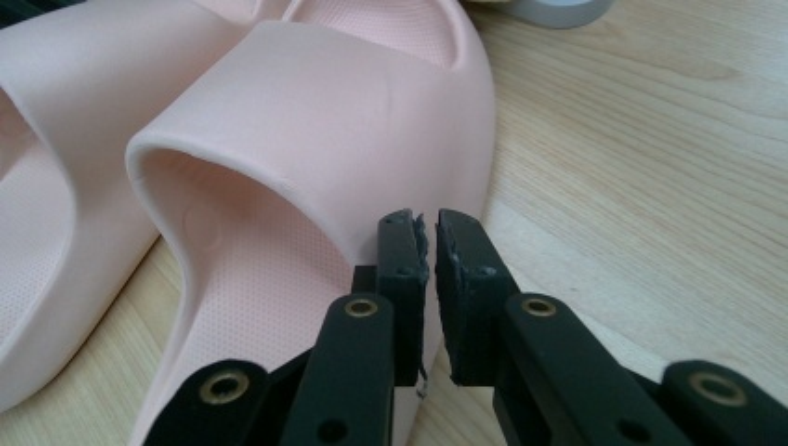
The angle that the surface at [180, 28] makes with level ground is 51 degrees.
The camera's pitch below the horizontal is 65 degrees.
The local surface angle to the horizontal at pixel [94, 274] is 70 degrees.
